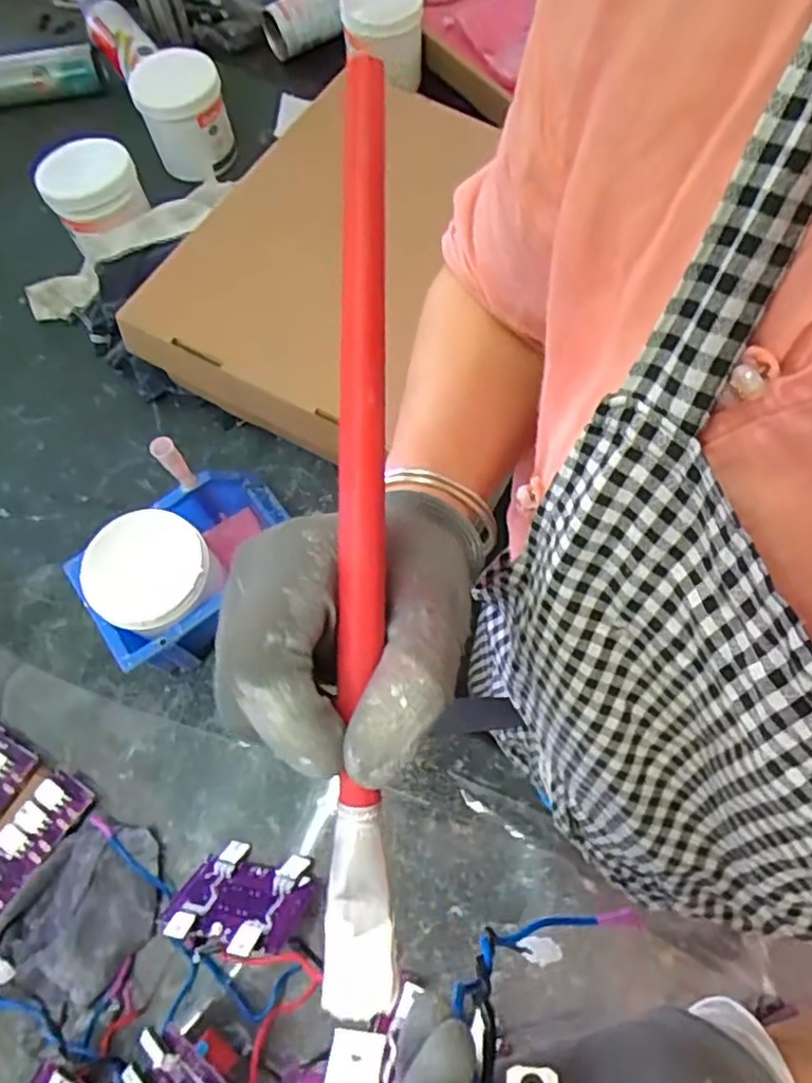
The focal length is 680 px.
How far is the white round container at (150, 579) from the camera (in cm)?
53.2
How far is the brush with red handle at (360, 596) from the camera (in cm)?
20.1
